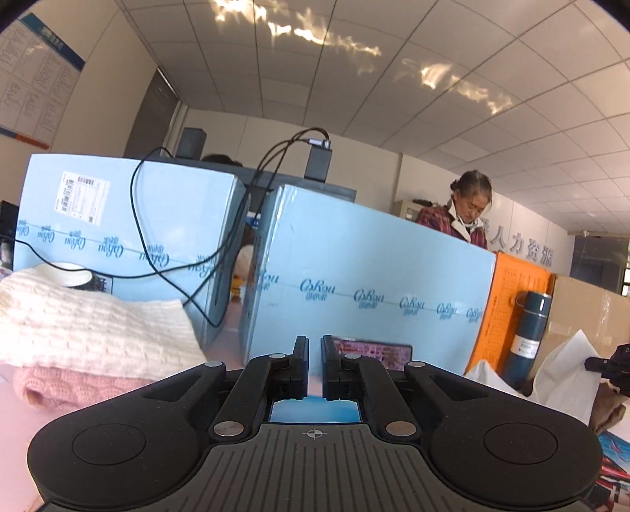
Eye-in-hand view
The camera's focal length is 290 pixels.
Question: How far from the surface at 459,413 is the surface at 525,322 (centimeters)? Roughly is fine.
Answer: approx. 65 cm

Question: Of the surface at 149,73 and the surface at 153,297, which lies nearer to the camera?
Answer: the surface at 153,297

Question: What's the z-distance of the surface at 317,122 from the camera (centimeters)? Roughly is fine.
Answer: approx. 379 cm

